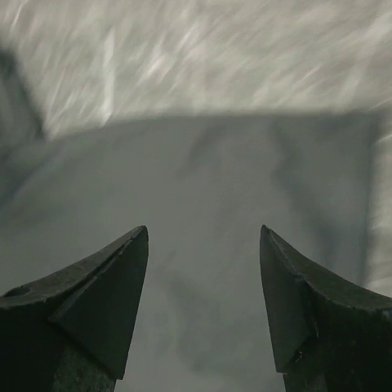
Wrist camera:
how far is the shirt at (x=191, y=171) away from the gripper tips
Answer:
Approx. 0.189 m.
